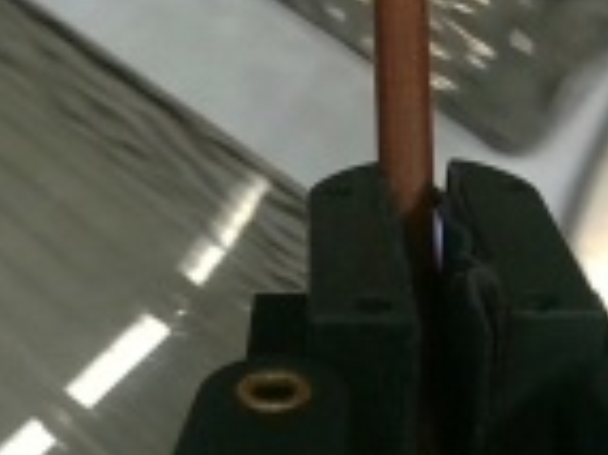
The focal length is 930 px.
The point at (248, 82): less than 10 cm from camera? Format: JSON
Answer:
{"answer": false}
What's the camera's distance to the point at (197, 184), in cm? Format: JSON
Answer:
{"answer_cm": 21.3}
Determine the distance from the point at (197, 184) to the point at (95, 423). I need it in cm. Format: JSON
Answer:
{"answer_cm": 6.8}
